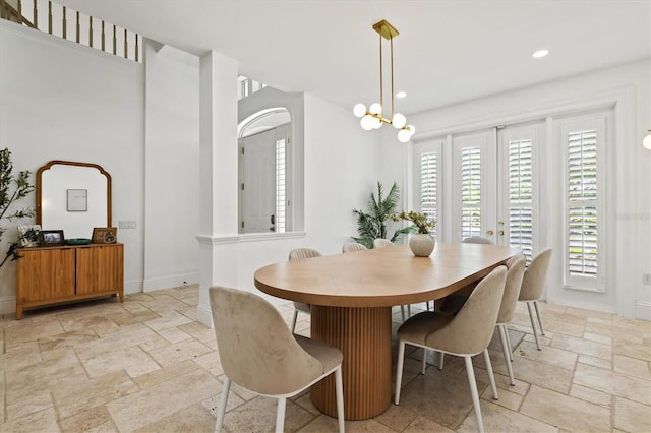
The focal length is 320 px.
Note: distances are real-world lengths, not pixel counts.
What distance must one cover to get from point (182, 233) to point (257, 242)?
184cm

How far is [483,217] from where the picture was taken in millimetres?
4582

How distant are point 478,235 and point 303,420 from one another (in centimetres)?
384

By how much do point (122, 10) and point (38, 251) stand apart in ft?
8.87

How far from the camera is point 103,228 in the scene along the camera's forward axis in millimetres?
4043

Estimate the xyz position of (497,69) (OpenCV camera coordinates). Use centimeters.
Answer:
(198, -169, 363)

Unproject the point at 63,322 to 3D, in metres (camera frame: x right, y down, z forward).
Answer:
(-2.76, 1.12, 3.33)

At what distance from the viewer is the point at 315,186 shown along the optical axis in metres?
4.56

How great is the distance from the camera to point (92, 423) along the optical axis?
5.69 feet

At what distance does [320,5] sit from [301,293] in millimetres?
2272

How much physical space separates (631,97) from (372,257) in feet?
11.5

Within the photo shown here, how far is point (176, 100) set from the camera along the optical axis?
16.2 feet

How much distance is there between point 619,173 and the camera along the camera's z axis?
3.51 m

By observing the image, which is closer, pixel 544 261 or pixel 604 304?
pixel 544 261

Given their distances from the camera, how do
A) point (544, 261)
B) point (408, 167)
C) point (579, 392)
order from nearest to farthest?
point (579, 392)
point (544, 261)
point (408, 167)

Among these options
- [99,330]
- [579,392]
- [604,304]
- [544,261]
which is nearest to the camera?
[579,392]

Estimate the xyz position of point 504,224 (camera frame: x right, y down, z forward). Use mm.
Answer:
(2490, 106, 4414)

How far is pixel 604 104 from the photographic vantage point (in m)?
3.64

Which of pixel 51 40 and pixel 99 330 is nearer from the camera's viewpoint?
pixel 99 330

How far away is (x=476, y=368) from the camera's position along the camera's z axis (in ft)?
7.73

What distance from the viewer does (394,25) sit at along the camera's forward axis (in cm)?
276

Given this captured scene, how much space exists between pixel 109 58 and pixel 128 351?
3915mm
